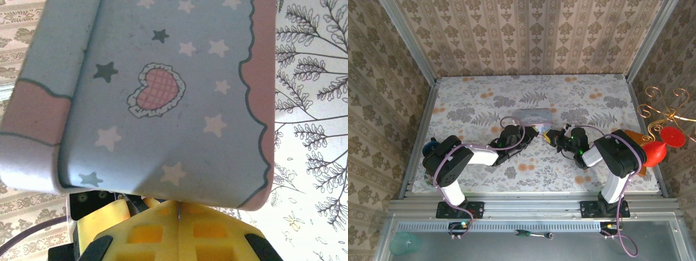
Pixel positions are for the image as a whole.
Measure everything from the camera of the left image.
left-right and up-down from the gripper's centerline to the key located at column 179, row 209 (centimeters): 0.0 to the right / 1.1 up
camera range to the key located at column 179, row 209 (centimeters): 8.0
